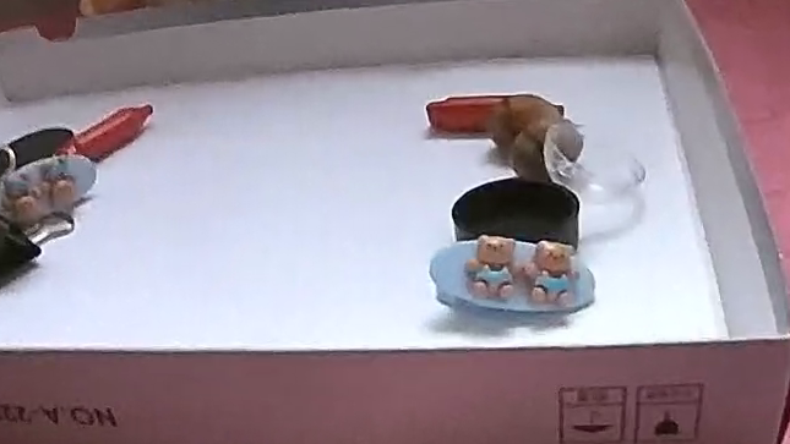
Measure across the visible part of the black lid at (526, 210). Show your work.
Actual size: about 3.4 cm
Edge pixels: (454, 206), (578, 214)
Apparent size = sqrt((578 - 454)^2 + (214 - 206)^2) = 124 px
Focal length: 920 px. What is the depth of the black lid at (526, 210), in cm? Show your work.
Distance = focal length * actual size / apparent size = 920 * 3.4 / 124 = 25.2 cm
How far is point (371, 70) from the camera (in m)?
0.354
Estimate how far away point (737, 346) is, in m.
0.158
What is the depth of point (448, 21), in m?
0.350
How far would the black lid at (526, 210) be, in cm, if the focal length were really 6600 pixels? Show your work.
Distance = focal length * actual size / apparent size = 6600 * 3.4 / 124 = 181.0 cm
